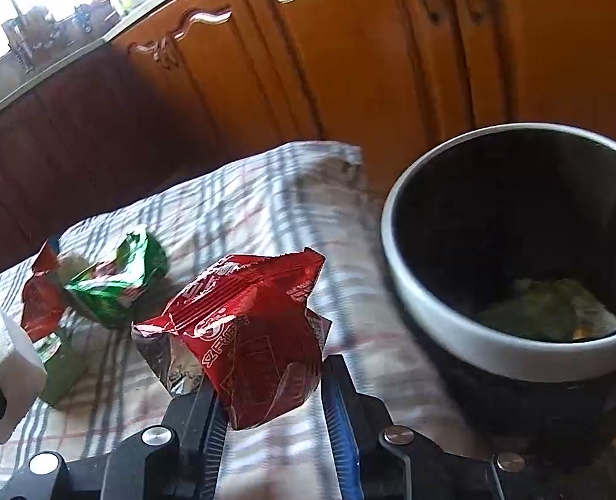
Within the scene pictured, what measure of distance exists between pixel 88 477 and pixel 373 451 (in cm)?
6.4

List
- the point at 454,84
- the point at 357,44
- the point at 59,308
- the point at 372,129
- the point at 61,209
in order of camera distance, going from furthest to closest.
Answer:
the point at 61,209 → the point at 372,129 → the point at 357,44 → the point at 454,84 → the point at 59,308

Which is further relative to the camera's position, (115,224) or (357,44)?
(357,44)

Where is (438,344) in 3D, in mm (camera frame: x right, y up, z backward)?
(68, -47, -184)

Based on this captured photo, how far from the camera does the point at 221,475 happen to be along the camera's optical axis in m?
0.149

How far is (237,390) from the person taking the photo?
0.103 m

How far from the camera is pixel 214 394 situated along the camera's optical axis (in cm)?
9.4

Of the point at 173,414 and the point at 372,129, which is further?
the point at 372,129

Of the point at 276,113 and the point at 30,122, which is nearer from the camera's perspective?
the point at 276,113

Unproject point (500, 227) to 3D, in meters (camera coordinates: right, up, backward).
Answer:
(0.162, 0.020, -0.294)

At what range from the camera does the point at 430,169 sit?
0.861 feet

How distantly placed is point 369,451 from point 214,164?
1342 mm

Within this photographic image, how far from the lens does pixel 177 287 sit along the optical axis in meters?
0.281

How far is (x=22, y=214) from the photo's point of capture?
46.12 inches

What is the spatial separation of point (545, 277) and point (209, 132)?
3.685 feet

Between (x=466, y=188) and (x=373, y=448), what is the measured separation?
0.247 meters

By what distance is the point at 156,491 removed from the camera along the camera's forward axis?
6.0 centimetres

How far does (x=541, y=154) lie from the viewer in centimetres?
25.5

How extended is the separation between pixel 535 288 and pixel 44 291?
0.404 meters

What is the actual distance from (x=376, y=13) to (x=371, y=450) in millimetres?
665

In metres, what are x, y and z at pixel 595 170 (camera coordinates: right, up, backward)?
(0.219, 0.062, -0.224)

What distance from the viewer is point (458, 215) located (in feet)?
0.934

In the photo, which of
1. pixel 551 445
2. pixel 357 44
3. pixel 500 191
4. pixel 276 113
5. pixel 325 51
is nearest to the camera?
pixel 551 445
